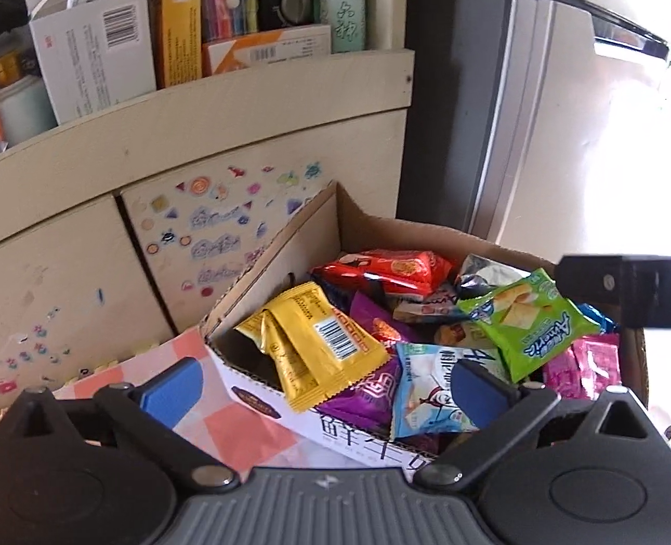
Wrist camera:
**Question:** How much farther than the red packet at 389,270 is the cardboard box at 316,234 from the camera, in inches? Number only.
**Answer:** 2.1

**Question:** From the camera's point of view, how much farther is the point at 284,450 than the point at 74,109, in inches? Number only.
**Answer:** 2.3

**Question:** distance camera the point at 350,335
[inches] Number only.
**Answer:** 9.1

